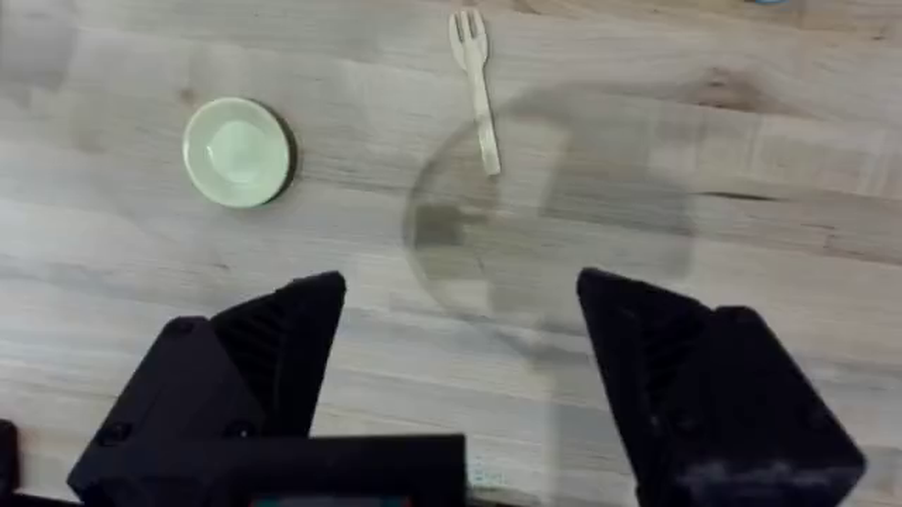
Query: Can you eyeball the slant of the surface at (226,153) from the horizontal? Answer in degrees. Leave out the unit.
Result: 1
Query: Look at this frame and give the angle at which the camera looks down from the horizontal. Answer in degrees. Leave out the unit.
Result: 76
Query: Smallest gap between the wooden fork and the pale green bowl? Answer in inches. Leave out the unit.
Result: 5.2
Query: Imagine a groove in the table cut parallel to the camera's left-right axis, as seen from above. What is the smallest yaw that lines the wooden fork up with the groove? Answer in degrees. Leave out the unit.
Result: 79
